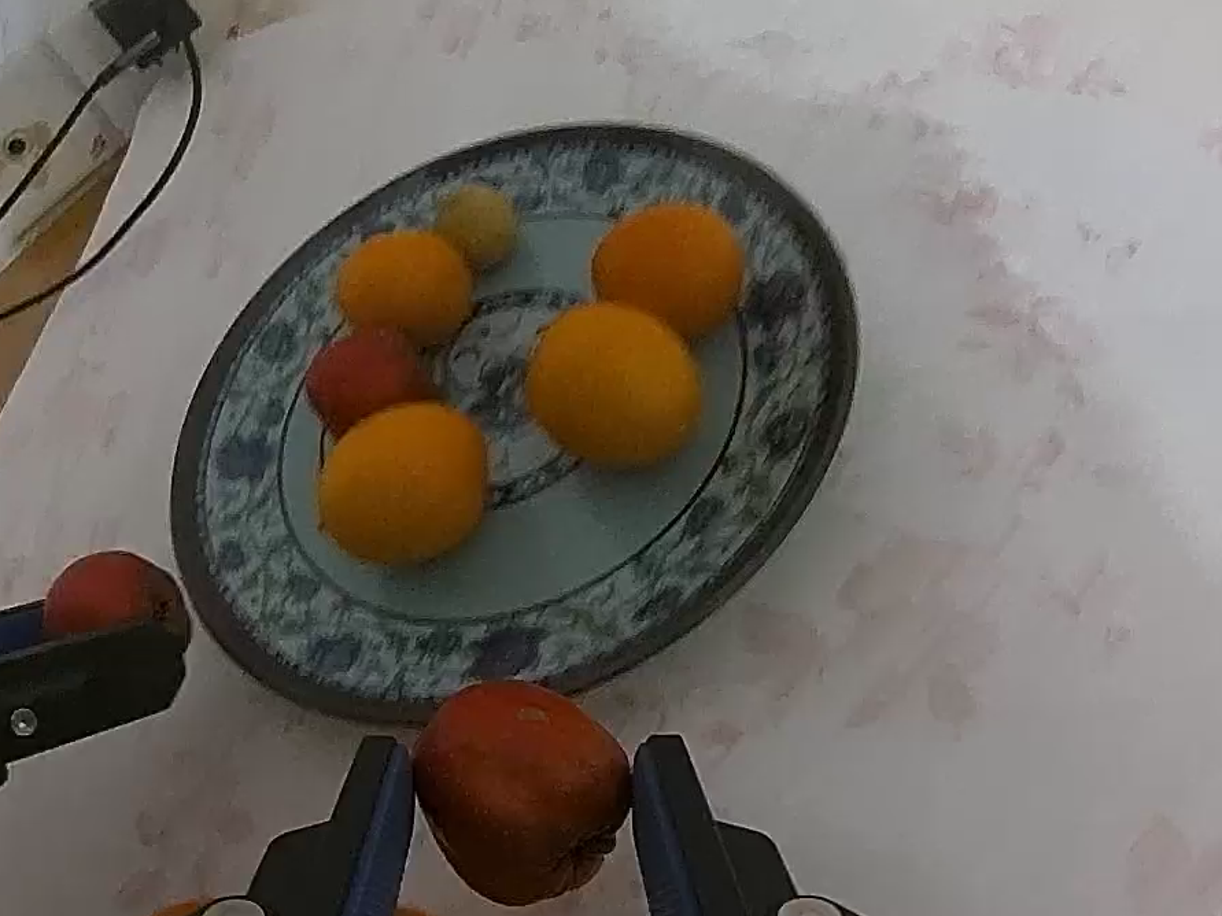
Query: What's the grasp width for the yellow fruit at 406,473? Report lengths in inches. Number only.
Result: 1.4
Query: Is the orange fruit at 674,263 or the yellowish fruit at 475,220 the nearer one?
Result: orange fruit
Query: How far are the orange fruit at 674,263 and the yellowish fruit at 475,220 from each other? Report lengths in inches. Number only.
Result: 2.7
